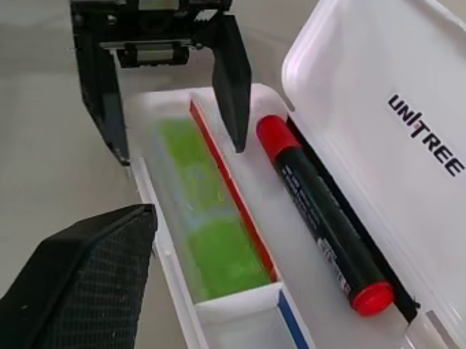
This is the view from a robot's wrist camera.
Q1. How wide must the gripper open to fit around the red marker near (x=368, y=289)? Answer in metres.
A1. ~0.016 m

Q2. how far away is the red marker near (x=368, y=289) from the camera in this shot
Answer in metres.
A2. ~0.219 m

